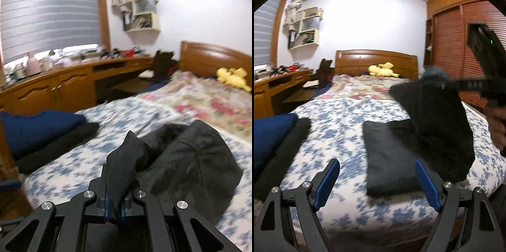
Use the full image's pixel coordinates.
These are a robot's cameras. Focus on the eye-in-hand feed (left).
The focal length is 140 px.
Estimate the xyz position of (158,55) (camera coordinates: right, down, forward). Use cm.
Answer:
(30.1, -63.0, 111.8)

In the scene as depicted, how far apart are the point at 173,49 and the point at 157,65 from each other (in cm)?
77.7

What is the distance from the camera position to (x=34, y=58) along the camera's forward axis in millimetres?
916

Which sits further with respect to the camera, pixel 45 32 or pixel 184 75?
pixel 184 75

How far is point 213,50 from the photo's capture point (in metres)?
1.275

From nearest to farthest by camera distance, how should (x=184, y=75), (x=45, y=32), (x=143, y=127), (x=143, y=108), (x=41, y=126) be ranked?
(x=41, y=126) < (x=143, y=127) < (x=143, y=108) < (x=45, y=32) < (x=184, y=75)

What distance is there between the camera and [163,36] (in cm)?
164.1

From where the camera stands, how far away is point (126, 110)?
0.775 meters

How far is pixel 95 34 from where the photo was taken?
4.943ft

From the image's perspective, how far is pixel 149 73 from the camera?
5.598 ft

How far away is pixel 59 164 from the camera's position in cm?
39.6

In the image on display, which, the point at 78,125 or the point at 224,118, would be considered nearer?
the point at 78,125

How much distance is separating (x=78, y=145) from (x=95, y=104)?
2.961ft

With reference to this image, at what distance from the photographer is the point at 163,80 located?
1.355 metres

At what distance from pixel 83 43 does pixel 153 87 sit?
1.047 metres

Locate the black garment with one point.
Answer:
(192,165)

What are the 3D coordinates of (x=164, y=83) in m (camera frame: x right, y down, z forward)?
(0.384, -0.417, 1.287)

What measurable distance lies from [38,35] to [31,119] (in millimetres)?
1203
